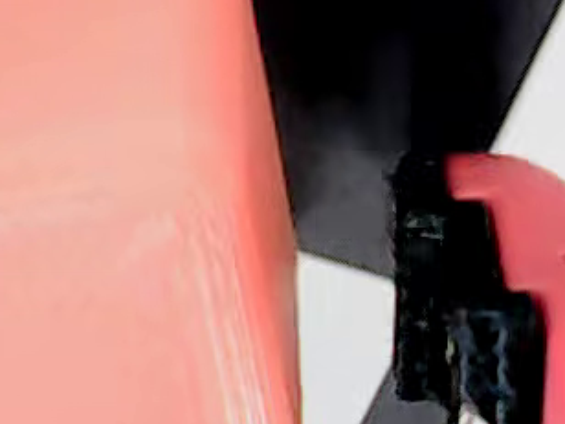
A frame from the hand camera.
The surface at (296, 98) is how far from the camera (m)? Roughly 0.116 m from the viewpoint.
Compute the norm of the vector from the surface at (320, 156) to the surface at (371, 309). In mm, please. About 19 mm, straight-line.
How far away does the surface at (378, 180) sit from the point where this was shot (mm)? Approximately 120 mm.
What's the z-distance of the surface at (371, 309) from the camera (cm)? It's about 12.8 cm away.
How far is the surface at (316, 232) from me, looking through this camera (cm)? It's 12.3 cm away.
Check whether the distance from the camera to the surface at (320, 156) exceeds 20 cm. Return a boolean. False
